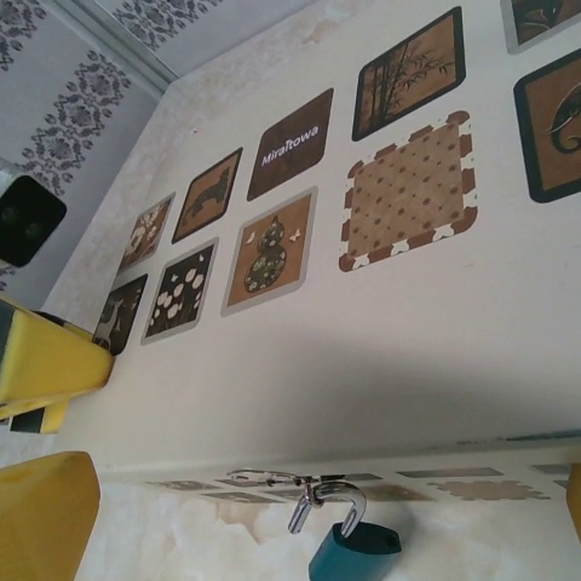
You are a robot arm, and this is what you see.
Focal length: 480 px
Query: What left/right and up/down correction puts the padlock at (x=355, y=554) dead ahead of the jaws? Reply in plain English.
Result: I'd say 0.3 in right and 2.7 in down.
Query: How far ahead of the fingertips, along the gripper's axis, is the padlock at (x=355, y=554)? Reply in plain English.
Result: Still 1.3 in.
